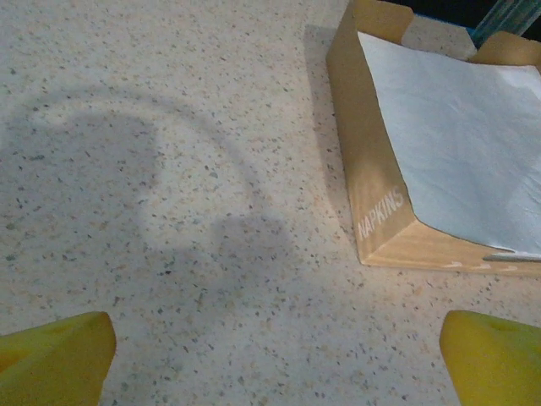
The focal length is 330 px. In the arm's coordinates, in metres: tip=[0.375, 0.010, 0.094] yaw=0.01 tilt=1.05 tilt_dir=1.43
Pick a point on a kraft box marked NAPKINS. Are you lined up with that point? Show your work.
Kraft box marked NAPKINS: at (376, 182)
Where the gripper would land, going straight down: (234, 367)
Gap right in the picture ≈ 0.073 m
Gap up in the picture ≈ 0.095 m
Picture right, in the arm's axes = (cos(yaw), sin(yaw)) = (cos(0.01), sin(0.01)) = (1.000, 0.010)
Picture up, in the arm's axes = (-sin(yaw), cos(yaw)) = (-0.010, 1.000)
Move = gap right × picture right + gap up × picture up = 0.073 × (1.000, 0.010) + 0.095 × (-0.010, 1.000) = (0.072, 0.096) m
New position = tip + move = (0.375, 0.010) + (0.072, 0.096) = (0.447, 0.106) m
Distance to move = √(0.072² + 0.096²) = 0.120 m
Lined up (within 0.02 m)? 0.120 ≥ 0.02, so no
